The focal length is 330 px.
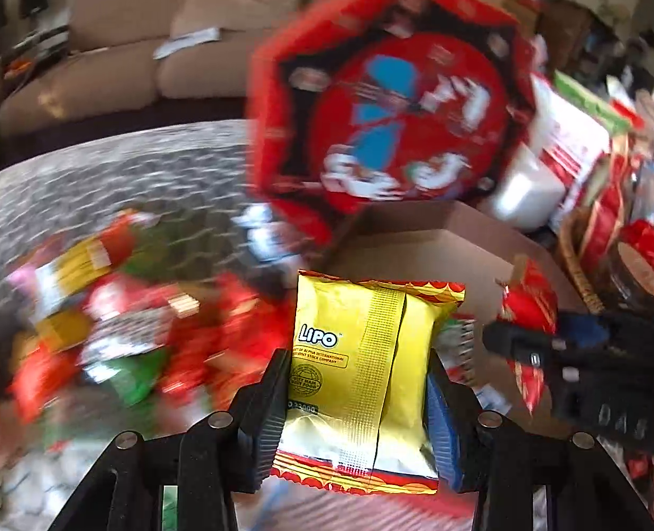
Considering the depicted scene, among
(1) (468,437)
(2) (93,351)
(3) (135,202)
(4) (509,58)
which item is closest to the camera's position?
(1) (468,437)

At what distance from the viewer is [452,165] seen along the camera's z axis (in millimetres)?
272

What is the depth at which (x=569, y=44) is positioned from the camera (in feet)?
4.147

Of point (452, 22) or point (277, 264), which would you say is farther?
point (277, 264)

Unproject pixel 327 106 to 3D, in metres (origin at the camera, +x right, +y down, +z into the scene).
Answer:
(-0.002, -0.109, 0.206)

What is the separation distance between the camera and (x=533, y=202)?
0.347 meters

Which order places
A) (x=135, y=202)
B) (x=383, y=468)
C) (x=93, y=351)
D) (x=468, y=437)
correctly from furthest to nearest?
(x=135, y=202)
(x=93, y=351)
(x=383, y=468)
(x=468, y=437)

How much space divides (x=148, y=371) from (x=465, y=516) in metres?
0.243

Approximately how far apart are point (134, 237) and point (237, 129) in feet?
0.926

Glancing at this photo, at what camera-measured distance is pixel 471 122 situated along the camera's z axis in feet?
0.789

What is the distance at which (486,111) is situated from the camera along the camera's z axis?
9.21 inches

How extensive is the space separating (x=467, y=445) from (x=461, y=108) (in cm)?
24.8

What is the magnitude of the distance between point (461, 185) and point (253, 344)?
0.239m

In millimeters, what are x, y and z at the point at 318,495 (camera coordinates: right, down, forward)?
(-9, 151, 176)

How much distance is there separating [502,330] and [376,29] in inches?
7.70

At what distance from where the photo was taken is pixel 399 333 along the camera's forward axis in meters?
0.105

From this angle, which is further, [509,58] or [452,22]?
[509,58]

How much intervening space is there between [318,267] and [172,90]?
0.869m

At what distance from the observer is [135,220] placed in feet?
0.896

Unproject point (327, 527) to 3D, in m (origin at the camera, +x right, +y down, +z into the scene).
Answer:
(-0.004, 0.169, 0.162)

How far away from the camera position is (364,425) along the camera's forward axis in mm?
97

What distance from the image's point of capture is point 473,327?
261 mm

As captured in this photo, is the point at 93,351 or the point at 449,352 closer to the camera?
the point at 93,351
